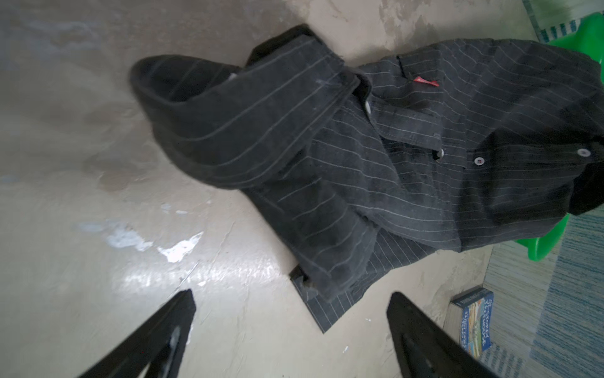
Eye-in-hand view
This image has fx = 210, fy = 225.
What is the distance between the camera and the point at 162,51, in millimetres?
137 mm

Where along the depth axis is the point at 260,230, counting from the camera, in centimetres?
19.4 cm

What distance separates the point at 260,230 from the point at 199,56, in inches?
5.4 in

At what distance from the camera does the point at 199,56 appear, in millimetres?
147 mm

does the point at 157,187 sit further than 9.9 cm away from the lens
Yep

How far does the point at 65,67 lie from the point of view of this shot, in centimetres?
11.6 cm

